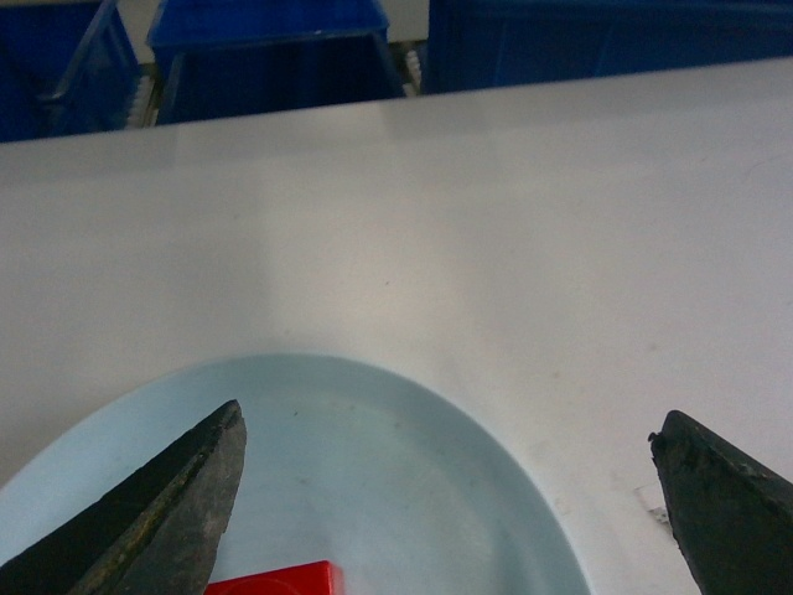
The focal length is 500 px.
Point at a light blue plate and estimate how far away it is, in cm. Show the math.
Location: (372, 472)
Edges: (292, 564), (311, 355)
Size in the image = sqrt((311 - 292)^2 + (564 - 355)^2) = 210 px
True size: about 6.6 cm
Depth = focal length * true size / size in the image = 500 * 6.6 / 210 = 15.7 cm
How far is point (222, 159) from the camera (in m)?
0.251
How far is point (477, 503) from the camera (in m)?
0.157
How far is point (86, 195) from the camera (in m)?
0.236
